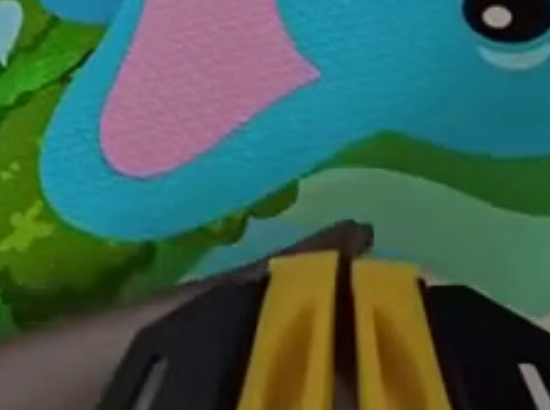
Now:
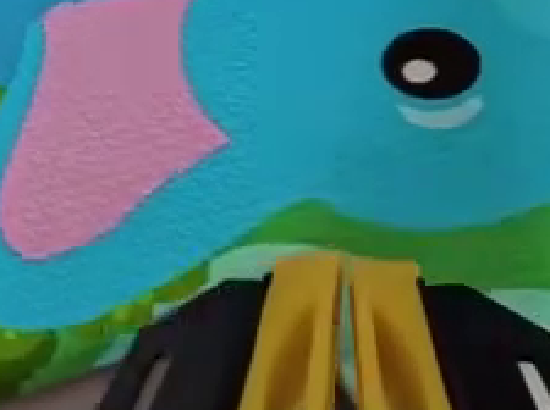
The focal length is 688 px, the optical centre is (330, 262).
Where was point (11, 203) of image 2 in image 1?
[113, 127]
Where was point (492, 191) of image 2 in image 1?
out of view
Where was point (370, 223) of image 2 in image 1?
[449, 150]
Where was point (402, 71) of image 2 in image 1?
[481, 16]
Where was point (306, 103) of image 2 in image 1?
[391, 43]
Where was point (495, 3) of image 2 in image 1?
out of view
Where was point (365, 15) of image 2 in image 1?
out of view
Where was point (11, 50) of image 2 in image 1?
out of view
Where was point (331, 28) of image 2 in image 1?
out of view
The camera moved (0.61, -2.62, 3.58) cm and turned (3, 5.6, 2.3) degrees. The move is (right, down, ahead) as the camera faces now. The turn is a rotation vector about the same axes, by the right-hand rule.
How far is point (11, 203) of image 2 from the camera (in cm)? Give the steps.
In image 1: (113, 127)
Lens distortion: too large to triangulate
Depth by eye ≈ 42.1 cm
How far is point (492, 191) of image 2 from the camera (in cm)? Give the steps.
In image 1: out of view, so can't triangulate
Depth by eye ≈ 39.6 cm
